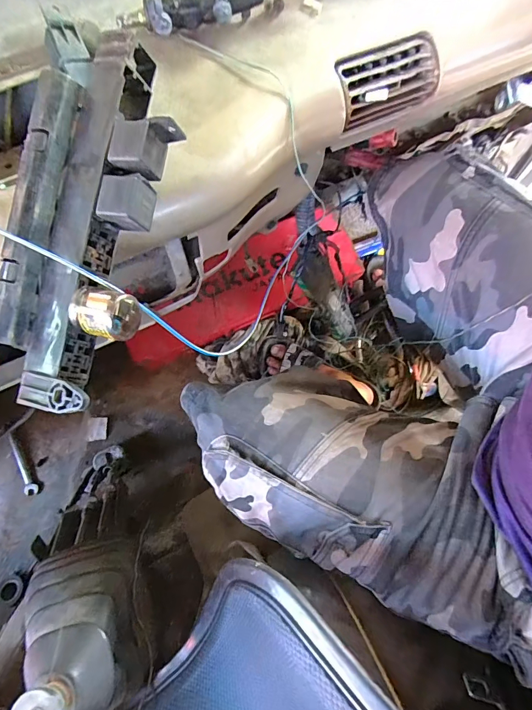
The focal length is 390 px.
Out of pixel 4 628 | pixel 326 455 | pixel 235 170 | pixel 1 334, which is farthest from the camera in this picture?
pixel 4 628

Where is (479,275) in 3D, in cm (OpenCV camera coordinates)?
(23.9, -8.6, 45.3)

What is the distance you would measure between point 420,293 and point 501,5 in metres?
0.287

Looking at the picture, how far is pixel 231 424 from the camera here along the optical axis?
40.2 cm

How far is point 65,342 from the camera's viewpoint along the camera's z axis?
276 millimetres

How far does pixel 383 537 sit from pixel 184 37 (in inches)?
18.64

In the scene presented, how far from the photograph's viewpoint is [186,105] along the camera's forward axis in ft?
1.118

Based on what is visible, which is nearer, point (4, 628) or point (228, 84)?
point (228, 84)

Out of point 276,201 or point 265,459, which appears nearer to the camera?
point 265,459

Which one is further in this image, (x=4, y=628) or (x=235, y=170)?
(x=4, y=628)

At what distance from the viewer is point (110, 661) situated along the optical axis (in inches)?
14.64

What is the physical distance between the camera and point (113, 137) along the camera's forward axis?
0.899 ft

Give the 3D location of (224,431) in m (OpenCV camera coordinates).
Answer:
(-0.042, 0.081, 0.401)

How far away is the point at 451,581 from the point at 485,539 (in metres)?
0.049

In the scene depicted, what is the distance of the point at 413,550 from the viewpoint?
1.173 ft

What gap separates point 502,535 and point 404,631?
0.159 metres

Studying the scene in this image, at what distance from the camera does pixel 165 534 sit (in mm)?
555

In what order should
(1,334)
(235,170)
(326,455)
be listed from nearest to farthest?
(1,334)
(235,170)
(326,455)

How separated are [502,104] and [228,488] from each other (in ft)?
2.293

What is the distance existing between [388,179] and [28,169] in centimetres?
40.6

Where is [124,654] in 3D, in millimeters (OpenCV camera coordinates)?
(-150, 320, 397)

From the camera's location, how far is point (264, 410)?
1.332 feet

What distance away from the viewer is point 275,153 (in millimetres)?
361
